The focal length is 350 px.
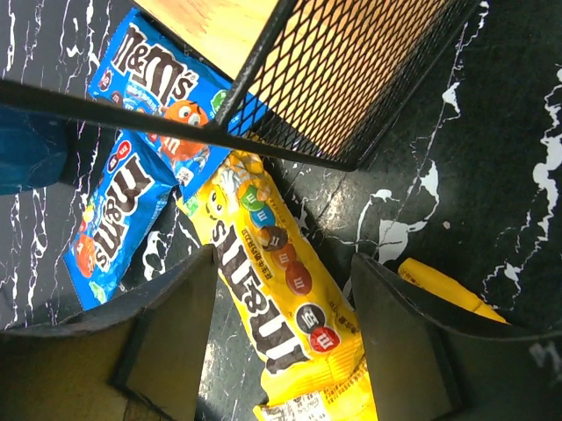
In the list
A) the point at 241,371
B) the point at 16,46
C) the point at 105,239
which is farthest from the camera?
the point at 16,46

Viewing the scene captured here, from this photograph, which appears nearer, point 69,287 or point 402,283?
point 402,283

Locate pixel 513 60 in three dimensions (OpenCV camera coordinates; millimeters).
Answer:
(83, -56, 124)

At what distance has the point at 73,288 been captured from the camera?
0.944ft

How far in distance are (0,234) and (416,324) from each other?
17.02 inches

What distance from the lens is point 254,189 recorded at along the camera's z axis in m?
0.16

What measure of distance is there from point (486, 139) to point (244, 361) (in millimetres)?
165

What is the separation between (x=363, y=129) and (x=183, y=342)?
10.0 centimetres

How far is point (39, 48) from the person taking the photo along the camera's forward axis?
11.66 inches

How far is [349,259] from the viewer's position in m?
0.16

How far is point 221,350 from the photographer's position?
0.671ft

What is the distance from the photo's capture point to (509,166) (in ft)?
0.41

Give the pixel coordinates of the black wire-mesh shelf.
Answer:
(351, 79)

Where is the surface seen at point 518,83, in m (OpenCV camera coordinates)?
(0.085, -0.047, 0.123)

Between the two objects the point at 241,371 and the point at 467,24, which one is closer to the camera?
the point at 467,24

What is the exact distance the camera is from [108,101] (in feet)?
0.69

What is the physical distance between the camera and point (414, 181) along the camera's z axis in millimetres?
144

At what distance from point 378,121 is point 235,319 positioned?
13.2cm
